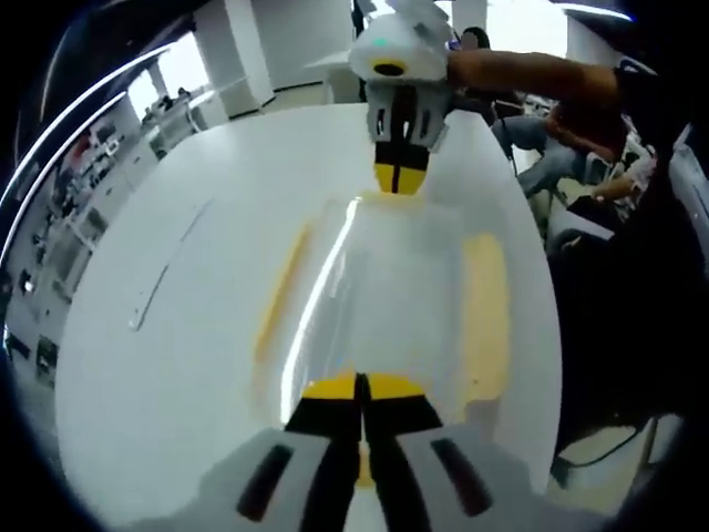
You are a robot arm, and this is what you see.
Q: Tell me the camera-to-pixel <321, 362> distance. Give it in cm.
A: 20.7 centimeters
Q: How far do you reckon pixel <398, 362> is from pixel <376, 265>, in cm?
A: 11.0 centimeters
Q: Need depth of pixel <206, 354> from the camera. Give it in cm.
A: 21.6 centimeters
